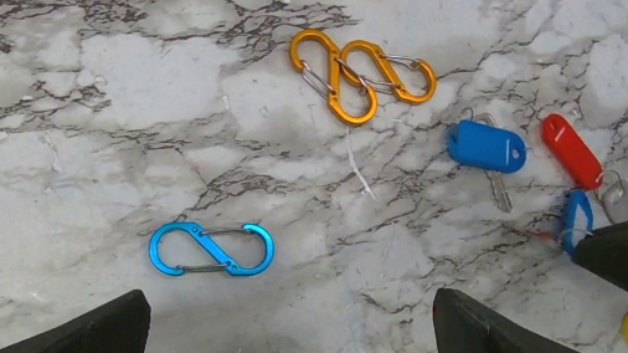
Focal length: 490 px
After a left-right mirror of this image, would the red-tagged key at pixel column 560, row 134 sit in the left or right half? Left
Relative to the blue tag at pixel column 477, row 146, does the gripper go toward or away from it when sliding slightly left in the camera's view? Away from
